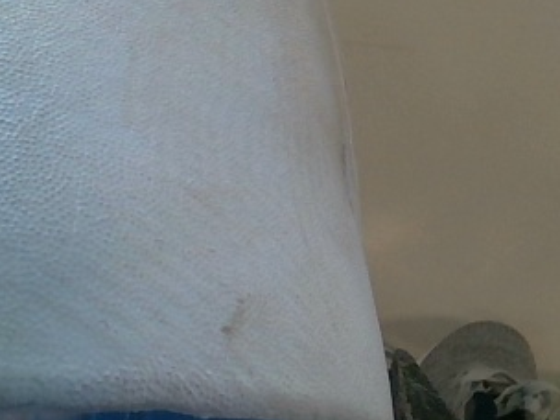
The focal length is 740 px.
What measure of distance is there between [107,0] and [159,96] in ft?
0.041

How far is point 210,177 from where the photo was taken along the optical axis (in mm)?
76

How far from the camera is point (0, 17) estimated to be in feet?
0.238

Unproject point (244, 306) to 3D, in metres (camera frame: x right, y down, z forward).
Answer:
(-0.003, 0.009, 0.070)

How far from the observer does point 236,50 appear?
8.9 centimetres

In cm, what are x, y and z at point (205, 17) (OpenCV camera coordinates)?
(-0.9, -2.3, 8.8)

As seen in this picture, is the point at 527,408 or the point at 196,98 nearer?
the point at 196,98

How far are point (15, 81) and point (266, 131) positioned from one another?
2.9 cm

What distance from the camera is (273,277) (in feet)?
0.245

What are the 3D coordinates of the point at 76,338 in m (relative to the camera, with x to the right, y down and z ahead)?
(-0.017, 0.011, 0.061)

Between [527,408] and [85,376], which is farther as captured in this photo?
[527,408]

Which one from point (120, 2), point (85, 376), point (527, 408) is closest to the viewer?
point (85, 376)

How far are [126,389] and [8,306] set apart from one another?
12 millimetres

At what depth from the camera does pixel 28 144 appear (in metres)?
0.067

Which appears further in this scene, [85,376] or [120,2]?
[120,2]

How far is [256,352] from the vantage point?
0.069m

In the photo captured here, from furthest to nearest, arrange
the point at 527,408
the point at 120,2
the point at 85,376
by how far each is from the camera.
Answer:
the point at 527,408 > the point at 120,2 > the point at 85,376

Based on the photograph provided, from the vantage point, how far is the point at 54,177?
0.219 ft

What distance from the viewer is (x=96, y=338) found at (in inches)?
2.44

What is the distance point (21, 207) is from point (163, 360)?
0.060 feet

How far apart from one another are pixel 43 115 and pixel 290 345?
0.105ft

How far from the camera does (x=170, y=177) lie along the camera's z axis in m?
0.073
